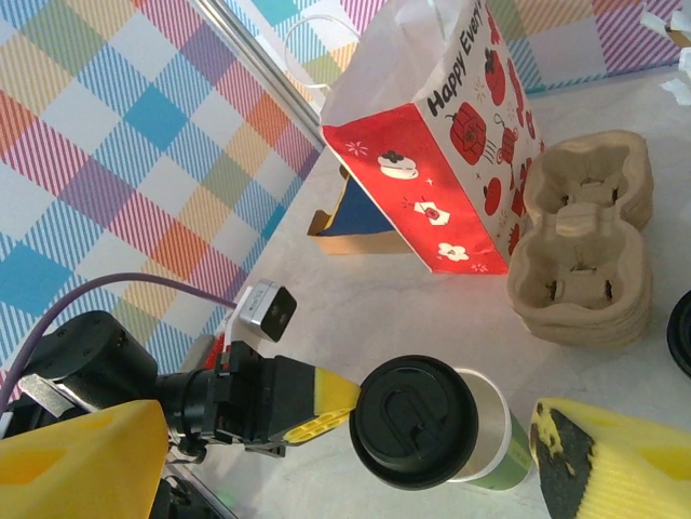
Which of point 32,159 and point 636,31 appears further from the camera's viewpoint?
point 32,159

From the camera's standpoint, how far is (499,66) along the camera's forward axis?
0.420 meters

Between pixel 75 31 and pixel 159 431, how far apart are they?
81.3 centimetres

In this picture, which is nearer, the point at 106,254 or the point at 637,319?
the point at 637,319

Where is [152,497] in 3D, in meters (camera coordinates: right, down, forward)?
(-0.040, 0.050, 0.089)

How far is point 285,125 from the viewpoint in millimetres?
977

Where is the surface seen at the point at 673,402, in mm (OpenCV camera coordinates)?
(273, 116, 345)

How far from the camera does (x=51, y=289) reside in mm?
679

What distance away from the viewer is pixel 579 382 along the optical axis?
0.394m

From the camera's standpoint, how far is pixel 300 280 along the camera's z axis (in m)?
0.741

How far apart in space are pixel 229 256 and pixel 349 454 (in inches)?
20.89

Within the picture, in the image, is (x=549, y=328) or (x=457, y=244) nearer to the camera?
(x=549, y=328)

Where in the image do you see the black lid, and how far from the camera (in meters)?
(414, 422), 0.273 meters

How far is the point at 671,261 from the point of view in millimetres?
404

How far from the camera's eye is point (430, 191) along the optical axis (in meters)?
0.423

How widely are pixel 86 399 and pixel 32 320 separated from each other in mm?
496

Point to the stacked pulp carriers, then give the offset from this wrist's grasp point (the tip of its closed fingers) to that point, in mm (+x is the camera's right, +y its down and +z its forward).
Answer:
[583, 238], offset (218, -55, 288)

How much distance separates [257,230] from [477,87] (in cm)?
64.5

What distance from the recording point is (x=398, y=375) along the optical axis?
29.6 centimetres
